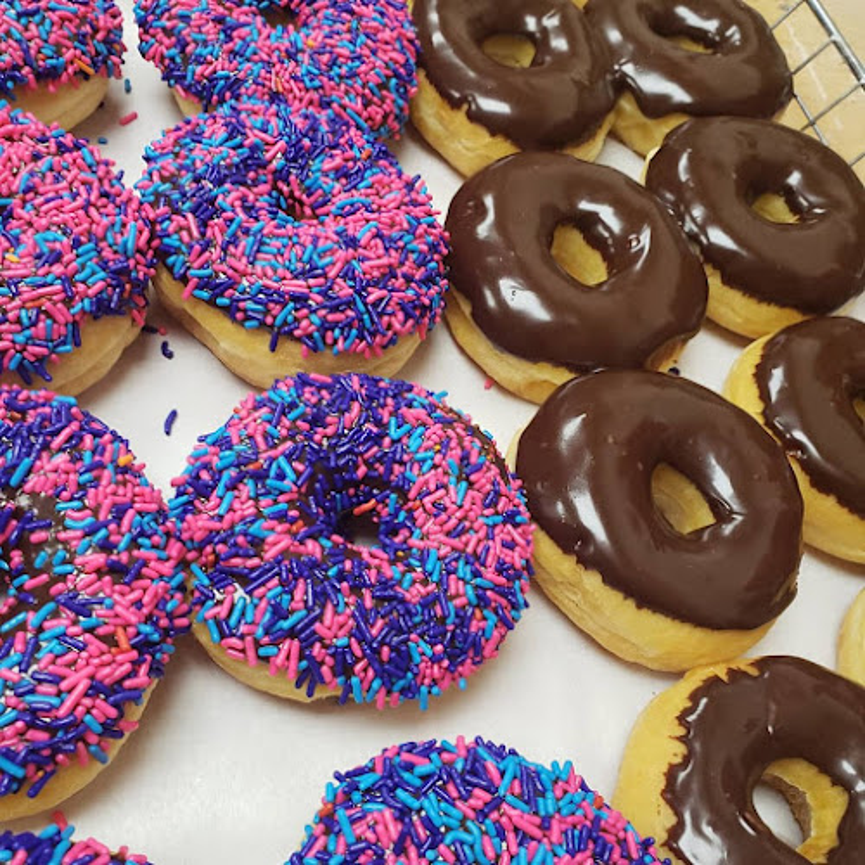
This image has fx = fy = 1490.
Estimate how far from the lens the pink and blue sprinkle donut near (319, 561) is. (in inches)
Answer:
14.9 in.
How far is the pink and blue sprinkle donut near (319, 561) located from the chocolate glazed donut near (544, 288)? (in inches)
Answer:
4.5 in.
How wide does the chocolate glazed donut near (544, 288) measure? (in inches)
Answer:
3.3 in.
